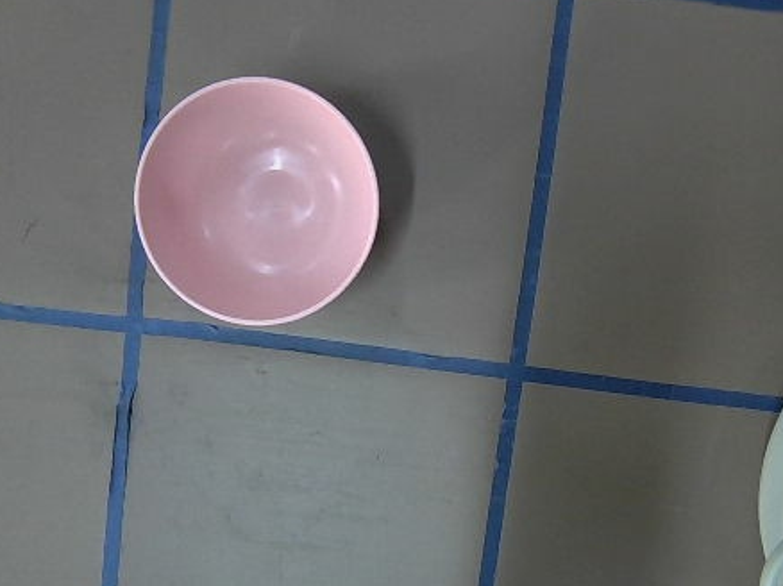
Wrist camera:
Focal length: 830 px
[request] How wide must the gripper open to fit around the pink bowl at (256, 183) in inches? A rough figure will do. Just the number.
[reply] 5
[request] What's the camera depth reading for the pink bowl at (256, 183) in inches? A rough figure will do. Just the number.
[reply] 20
